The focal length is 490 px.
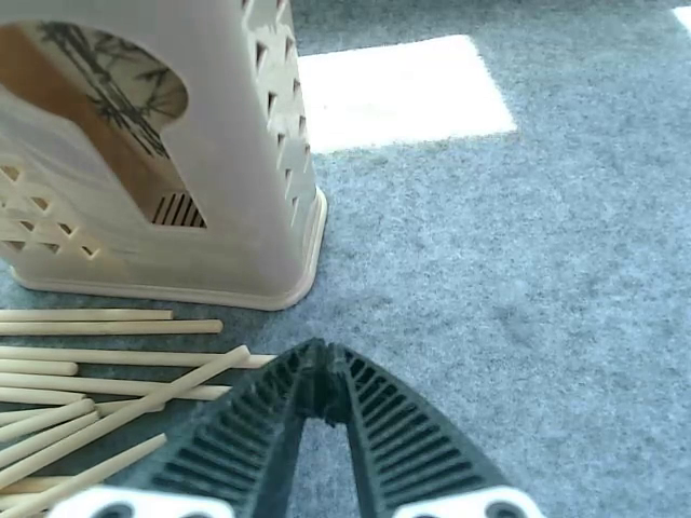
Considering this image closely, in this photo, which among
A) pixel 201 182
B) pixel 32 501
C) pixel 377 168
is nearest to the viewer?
pixel 201 182

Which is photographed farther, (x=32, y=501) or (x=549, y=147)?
(x=549, y=147)

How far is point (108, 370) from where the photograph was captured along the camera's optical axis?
202mm

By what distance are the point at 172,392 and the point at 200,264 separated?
0.051 meters

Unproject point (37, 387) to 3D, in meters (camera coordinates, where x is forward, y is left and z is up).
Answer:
(0.196, 0.129, -0.052)

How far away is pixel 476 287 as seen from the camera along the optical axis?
0.216 m

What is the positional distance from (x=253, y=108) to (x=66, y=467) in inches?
6.00

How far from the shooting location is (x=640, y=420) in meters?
0.184

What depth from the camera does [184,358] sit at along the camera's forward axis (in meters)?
0.200

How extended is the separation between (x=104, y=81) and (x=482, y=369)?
16.2 cm

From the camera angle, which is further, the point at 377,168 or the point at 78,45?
the point at 377,168

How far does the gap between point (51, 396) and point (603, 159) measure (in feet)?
0.910

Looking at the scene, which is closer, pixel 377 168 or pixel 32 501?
pixel 32 501

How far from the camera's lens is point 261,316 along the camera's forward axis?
0.213 metres

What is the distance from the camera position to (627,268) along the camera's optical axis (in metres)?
0.219

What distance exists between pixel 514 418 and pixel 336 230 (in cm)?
11.4

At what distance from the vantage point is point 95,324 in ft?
0.685

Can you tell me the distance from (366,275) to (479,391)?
6.9 cm

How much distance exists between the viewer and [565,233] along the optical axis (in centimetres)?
23.0

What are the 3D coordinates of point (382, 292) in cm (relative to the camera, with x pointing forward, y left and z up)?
(21.6, -1.1, -1.5)

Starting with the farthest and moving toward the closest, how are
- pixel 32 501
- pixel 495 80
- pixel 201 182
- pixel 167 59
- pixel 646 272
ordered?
1. pixel 495 80
2. pixel 646 272
3. pixel 32 501
4. pixel 201 182
5. pixel 167 59

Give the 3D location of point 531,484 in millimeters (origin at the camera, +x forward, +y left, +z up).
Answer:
(174, -62, -80)

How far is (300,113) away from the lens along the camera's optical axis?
7.10 inches
